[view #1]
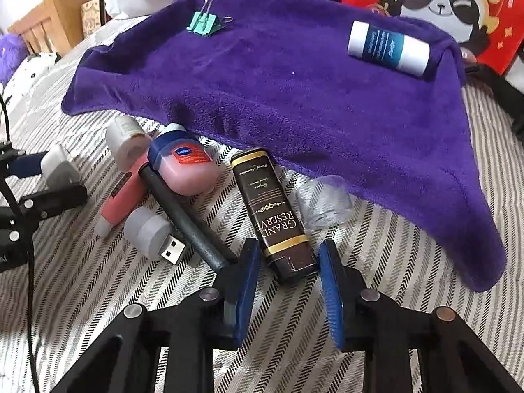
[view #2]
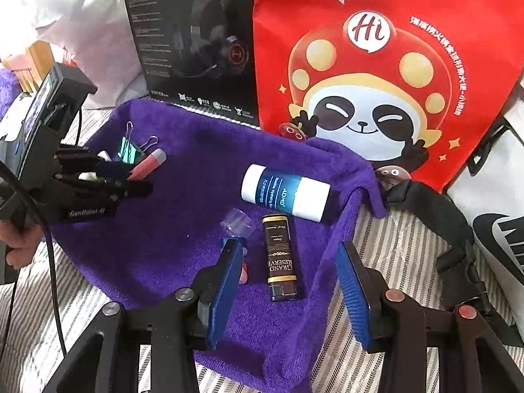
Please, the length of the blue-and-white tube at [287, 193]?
2.9 inches
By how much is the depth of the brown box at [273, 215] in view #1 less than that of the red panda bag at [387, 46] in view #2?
1.5 inches
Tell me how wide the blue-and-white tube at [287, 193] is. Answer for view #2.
1.3 inches
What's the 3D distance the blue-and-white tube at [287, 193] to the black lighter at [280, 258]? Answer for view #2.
2.2 inches
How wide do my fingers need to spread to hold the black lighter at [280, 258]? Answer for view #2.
0.8 inches
